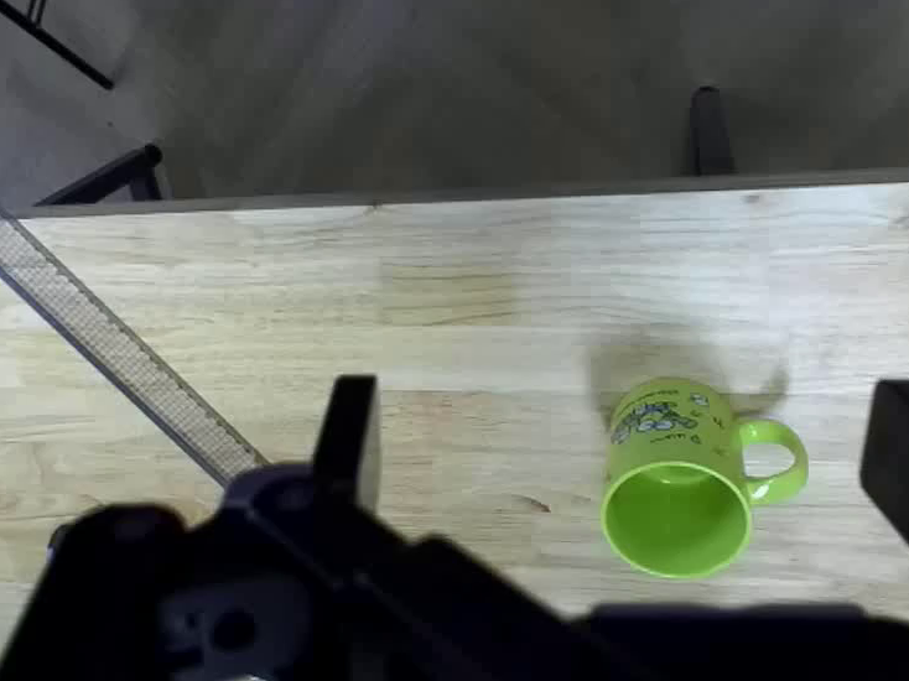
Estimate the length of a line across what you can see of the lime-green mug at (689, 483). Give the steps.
Actual size: about 11.6 cm
Endpoints: (645, 570), (730, 405)
Apparent size = sqrt((730 - 645)^2 + (570 - 405)^2) = 186 px
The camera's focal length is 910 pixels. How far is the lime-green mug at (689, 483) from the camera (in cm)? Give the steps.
Distance from the camera = focal length * actual size / apparent size = 910 * 11.6 / 186 = 56.8 cm
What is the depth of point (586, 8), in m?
1.179
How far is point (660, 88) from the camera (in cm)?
120.4
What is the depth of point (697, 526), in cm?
57.0
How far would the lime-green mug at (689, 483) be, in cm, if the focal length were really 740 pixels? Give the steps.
Distance from the camera = focal length * actual size / apparent size = 740 * 11.6 / 186 = 46.2 cm
